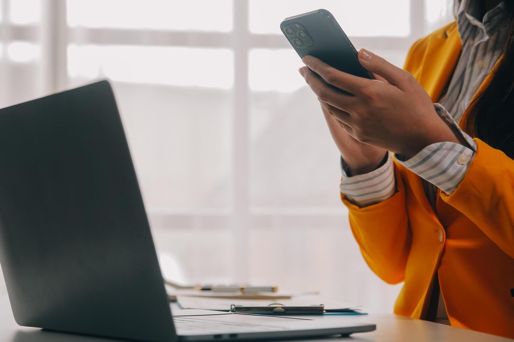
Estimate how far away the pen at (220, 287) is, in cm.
171.6
